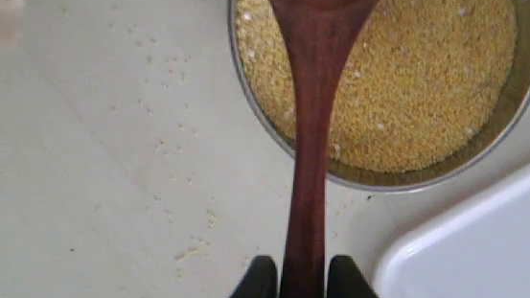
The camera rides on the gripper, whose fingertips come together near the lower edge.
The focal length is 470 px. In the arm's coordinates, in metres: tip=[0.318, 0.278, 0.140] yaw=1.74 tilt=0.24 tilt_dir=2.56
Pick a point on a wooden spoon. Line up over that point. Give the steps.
Wooden spoon: at (322, 8)
Where the gripper would land: (302, 290)
Offset right in the image ≈ 0.005 m
Offset up in the image ≈ 0.070 m
Image right, in the arm's axes = (cos(yaw), sin(yaw)) = (cos(1.74), sin(1.74)) = (-0.168, 0.986)
Image up, in the arm's axes = (-sin(yaw), cos(yaw)) = (-0.986, -0.168)
Move = offset right * image right + offset up * image up = 0.005 * (-0.168, 0.986) + 0.070 * (-0.986, -0.168) = (-0.070, -0.007) m
New position = tip + move = (0.318, 0.278) + (-0.070, -0.007) = (0.248, 0.271) m
Distance to move = sqrt((-0.070)^2 + (-0.007)^2) = 0.070 m
Lined up before moving (within 0.02 m)? 0.070 >= 0.02, so no
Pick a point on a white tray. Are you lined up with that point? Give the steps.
White tray: at (501, 285)
Where the gripper would land: (302, 290)
Offset right in the image ≈ 0.157 m
Offset up in the image ≈ -0.073 m
Image right, in the arm's axes = (cos(yaw), sin(yaw)) = (cos(1.74), sin(1.74)) = (-0.168, 0.986)
Image up, in the arm's axes = (-sin(yaw), cos(yaw)) = (-0.986, -0.168)
Move = offset right * image right + offset up * image up = 0.157 * (-0.168, 0.986) + (-0.073) * (-0.986, -0.168) = (0.046, 0.167) m
New position = tip + move = (0.318, 0.278) + (0.046, 0.167) = (0.364, 0.445) m
Distance to move = sqrt(0.046^2 + 0.167^2) = 0.173 m
Lined up (within 0.02 m)? 0.173 >= 0.02, so no
